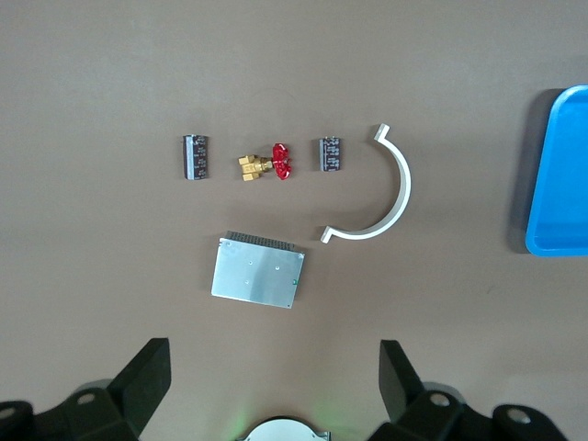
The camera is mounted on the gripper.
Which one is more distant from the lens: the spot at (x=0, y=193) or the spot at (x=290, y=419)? spot at (x=290, y=419)
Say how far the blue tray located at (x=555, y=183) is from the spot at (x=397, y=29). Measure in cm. 35.3
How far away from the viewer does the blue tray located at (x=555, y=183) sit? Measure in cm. 57.0
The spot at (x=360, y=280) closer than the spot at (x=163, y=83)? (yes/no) No.
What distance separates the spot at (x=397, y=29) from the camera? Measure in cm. 49.5
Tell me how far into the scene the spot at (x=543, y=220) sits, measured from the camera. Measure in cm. 58.7
